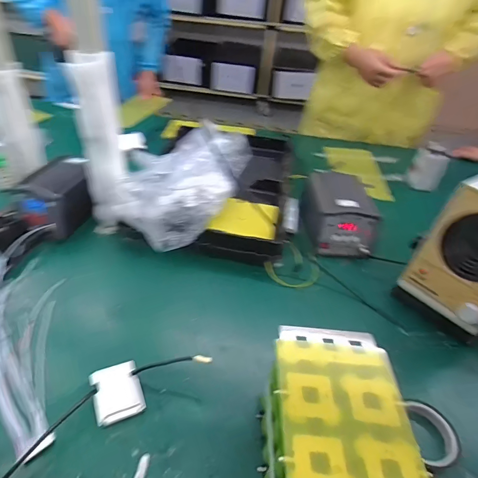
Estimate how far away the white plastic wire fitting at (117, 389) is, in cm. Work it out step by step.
Opposite edges: (108, 367), (123, 420)
Actual span ≈ 8.1 cm
Span in the image = sqrt((123 - 108)^2 + (420 - 367)^2) = 55 px
Focal length ≈ 360 px
Distance = focal length * actual span / span in the image = 360 * 8.1 / 55 = 53.0 cm
